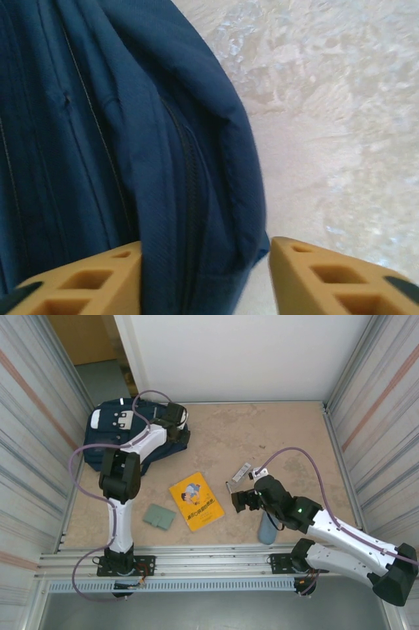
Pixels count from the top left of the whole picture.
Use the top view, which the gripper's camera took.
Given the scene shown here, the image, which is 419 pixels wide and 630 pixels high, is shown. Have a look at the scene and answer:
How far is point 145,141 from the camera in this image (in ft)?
0.281

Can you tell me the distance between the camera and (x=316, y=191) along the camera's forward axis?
0.514 feet

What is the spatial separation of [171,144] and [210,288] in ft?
0.176

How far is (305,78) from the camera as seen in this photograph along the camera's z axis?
6.51 inches

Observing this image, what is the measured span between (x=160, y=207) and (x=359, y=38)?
17.0cm

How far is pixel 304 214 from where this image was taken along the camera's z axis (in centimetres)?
15.6

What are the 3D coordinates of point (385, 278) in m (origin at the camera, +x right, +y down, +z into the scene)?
(0.044, 0.030, 0.062)

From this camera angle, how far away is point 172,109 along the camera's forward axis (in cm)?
10.2

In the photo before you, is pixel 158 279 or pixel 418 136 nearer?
pixel 158 279

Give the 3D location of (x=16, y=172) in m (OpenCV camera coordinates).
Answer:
(-0.088, 0.008, 0.116)

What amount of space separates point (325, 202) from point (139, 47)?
13.5 cm

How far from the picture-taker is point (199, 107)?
0.106m

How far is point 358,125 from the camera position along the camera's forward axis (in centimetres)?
15.9

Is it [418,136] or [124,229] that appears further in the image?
[418,136]

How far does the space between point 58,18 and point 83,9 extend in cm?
1.7

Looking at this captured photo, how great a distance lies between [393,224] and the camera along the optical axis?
5.91 inches
